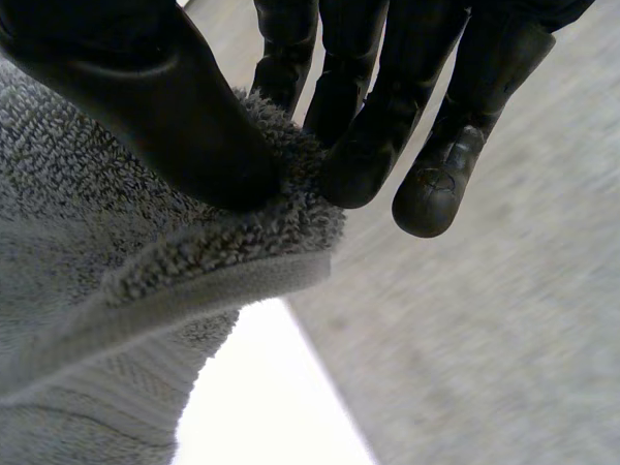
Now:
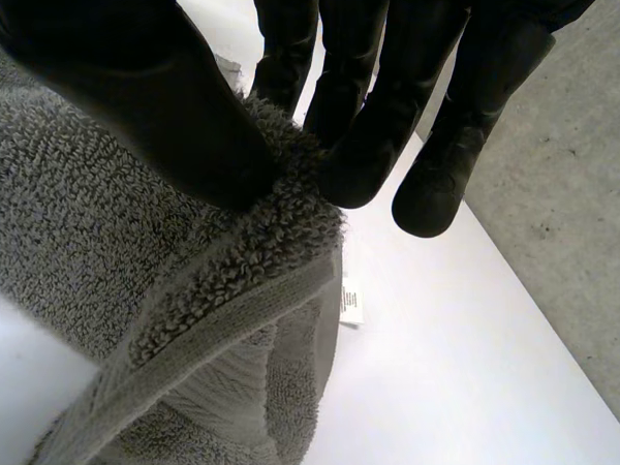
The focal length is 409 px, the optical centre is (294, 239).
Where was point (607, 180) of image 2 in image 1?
[380, 285]
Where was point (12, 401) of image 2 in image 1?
out of view
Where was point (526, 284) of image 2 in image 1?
[326, 371]
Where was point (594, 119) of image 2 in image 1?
[372, 235]
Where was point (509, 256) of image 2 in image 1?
[313, 345]
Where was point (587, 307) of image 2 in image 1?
[369, 392]
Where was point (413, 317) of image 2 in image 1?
[188, 429]
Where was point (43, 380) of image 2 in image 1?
out of view
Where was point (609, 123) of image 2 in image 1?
[381, 240]
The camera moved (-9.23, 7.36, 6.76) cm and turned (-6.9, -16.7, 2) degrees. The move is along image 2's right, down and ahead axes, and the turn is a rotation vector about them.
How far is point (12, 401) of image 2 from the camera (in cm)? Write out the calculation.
In image 1: out of view, so can't triangulate
Depth by eye ≈ 18.0 cm
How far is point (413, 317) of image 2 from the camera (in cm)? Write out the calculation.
In image 1: (188, 429)
Lens distortion: small
With the camera's turn undone = (188, 429) rotated by (6.9, 16.7, -2) degrees = (317, 369)
Disparity in x = 317 − 413 = -96 px
Pixels from centre = 317 − 294 = 23 px
Depth = (focal length × move right − pixels from centre × move ahead) / disparity = (409 × (-9.23) − 23 × 6.76) / (-96) = (-3775.07 − 155.48) / (-96) = -3930.55 / (-96) = 40.9 cm
